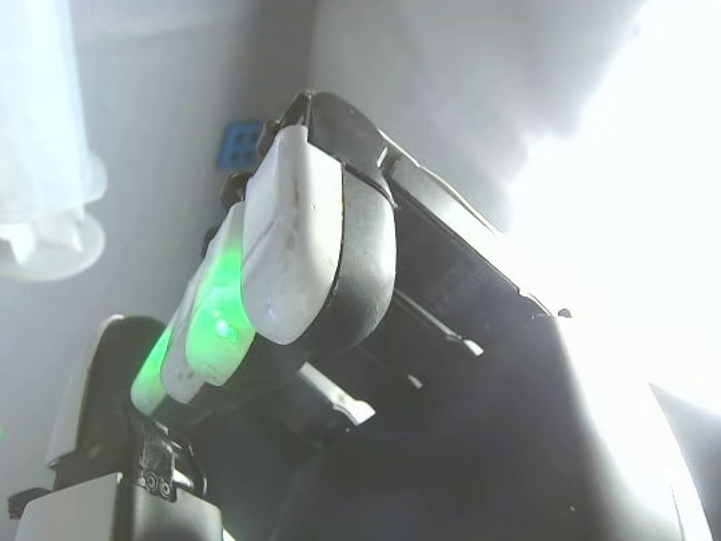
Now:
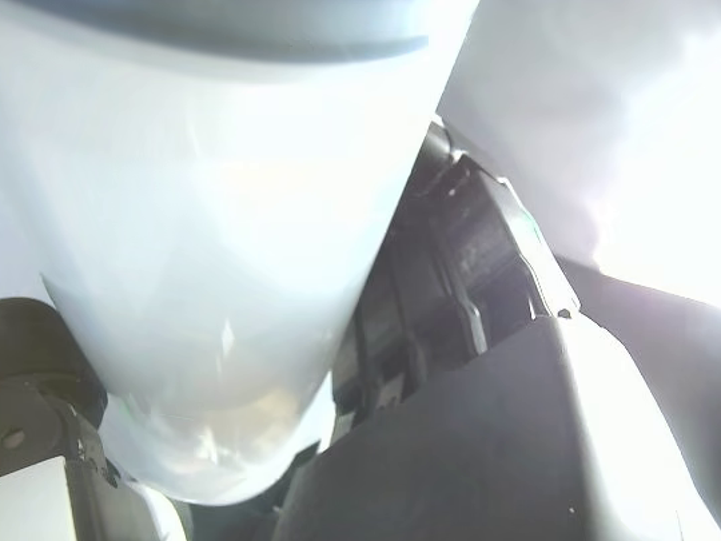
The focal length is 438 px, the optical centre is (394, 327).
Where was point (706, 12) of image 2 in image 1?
[537, 122]
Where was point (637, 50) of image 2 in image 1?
[493, 144]
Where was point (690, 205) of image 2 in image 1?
[539, 261]
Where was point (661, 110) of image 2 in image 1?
[512, 188]
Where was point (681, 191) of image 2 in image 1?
[532, 251]
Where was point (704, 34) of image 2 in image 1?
[536, 136]
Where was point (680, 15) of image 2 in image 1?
[519, 122]
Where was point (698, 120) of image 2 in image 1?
[538, 198]
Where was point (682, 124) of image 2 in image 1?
[528, 200]
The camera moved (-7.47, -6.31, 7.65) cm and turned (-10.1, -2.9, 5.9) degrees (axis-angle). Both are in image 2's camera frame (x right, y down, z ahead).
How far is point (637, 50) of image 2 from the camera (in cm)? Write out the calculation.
Same point in image 1: (493, 144)
Lens distortion: small
Corrected for the turn = (493, 144) rotated by (10.1, 2.9, -5.9) degrees = (502, 30)
Disparity in x = 502 − 637 = -135 px
Pixels from centre = 502 − 394 = 108 px
Depth = (focal length × move right − pixels from centre × move ahead) / disparity = (438 × (-7.47) − 108 × 7.65) / (-135) = (-3271.86 − 826.2) / (-135) = -4098.06 / (-135) = 30.4 cm
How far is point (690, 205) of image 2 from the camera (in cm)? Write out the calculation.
Same point in image 1: (539, 261)
Lens distortion: small
Corrected for the turn = (539, 261) rotated by (10.1, 2.9, -5.9) degrees = (559, 160)
Disparity in x = 559 − 690 = -131 px
Pixels from centre = 559 − 394 = 165 px
Depth = (focal length × move right − pixels from centre × move ahead) / disparity = (438 × (-7.47) − 165 × 7.65) / (-131) = (-3271.86 − 1262.25) / (-131) = -4534.11 / (-131) = 34.6 cm
